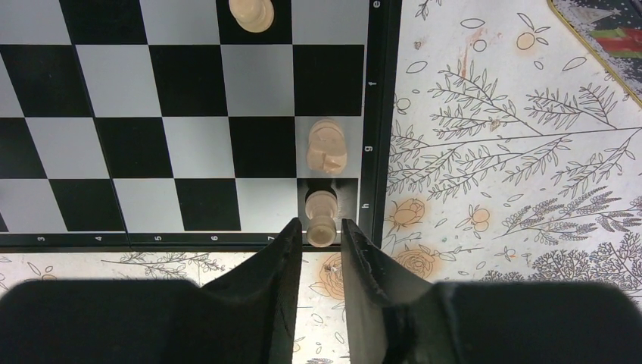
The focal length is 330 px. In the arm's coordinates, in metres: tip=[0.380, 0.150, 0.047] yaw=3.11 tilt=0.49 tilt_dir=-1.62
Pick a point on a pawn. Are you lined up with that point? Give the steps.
Pawn: at (322, 206)
Going straight down, the gripper lands at: (322, 226)
Error right in the image ~ 0.000 m
Error up in the image ~ 0.006 m
Image right, in the arm's axes = (cos(yaw), sin(yaw)) = (cos(3.11), sin(3.11)) = (-1.000, 0.032)
Image up, in the arm's axes = (-sin(yaw), cos(yaw)) = (-0.032, -1.000)
Move = error right * image right + error up * image up = 0.000 * (-1.000, 0.032) + 0.006 * (-0.032, -1.000) = (0.000, -0.006) m
New position = tip + move = (0.380, 0.150) + (0.000, -0.006) = (0.380, 0.144) m
Length of the move = sqrt(0.000**2 + (-0.006)**2) = 0.006 m
Lined up (within 0.02 m)? 0.006 < 0.02, so yes
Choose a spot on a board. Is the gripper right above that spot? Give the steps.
Board: at (163, 104)
Going straight down, the gripper lands at: (322, 226)
Error right in the image ~ -0.074 m
Error up in the image ~ 0.052 m
Image right, in the arm's axes = (cos(yaw), sin(yaw)) = (cos(3.11), sin(3.11)) = (-1.000, 0.032)
Image up, in the arm's axes = (-sin(yaw), cos(yaw)) = (-0.032, -1.000)
Move = error right * image right + error up * image up = -0.074 * (-1.000, 0.032) + 0.052 * (-0.032, -1.000) = (0.072, -0.054) m
New position = tip + move = (0.380, 0.150) + (0.072, -0.054) = (0.452, 0.096) m
Length of the move = sqrt(0.072**2 + (-0.054)**2) = 0.090 m
Lined up (within 0.02 m)? 0.090 >= 0.02, so no
